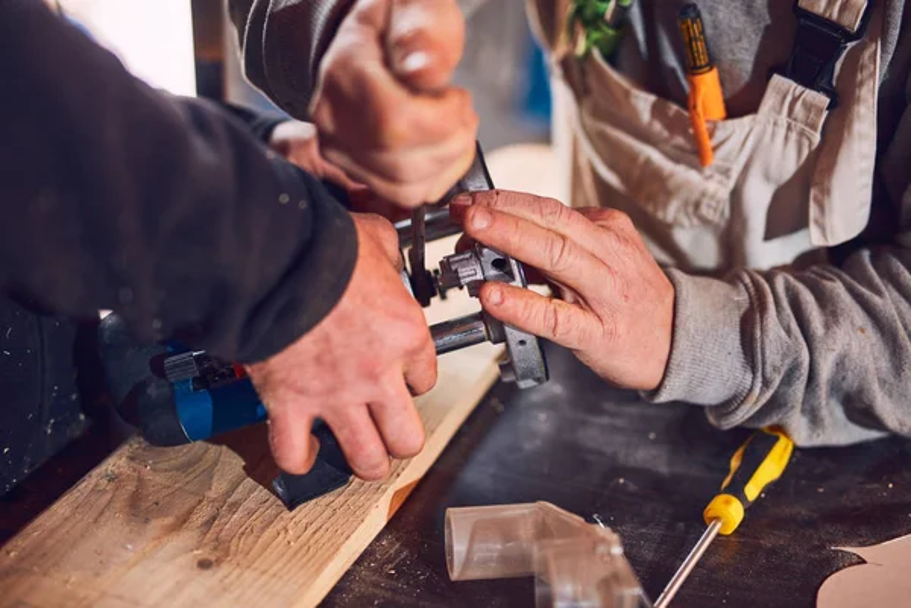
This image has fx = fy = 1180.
Check: the spot at pixel (25, 259) nearer than 100 centimetres to camera? Reply YES or NO. -> YES
Compute the depth of the yellow screwdriver handle in camera coordinates. Roughly is fine. Spell it out. -> Seventy-nine centimetres
What's the camera depth reading for the spot at pixel (148, 47)? Roughly is fine. Spell it out. -> One hundred three centimetres
How far does the yellow screwdriver handle at (749, 476) sit from the spot at pixel (888, 310)? Roughly is fine. Spell it out. -> Fourteen centimetres
Which one's further back, the spot at pixel (888, 310) or the spot at pixel (87, 169)? -> The spot at pixel (888, 310)
Determine the distance from the spot at pixel (87, 169) to the spot at pixel (25, 259). Roughly is fine. Spell it out. -> Six centimetres
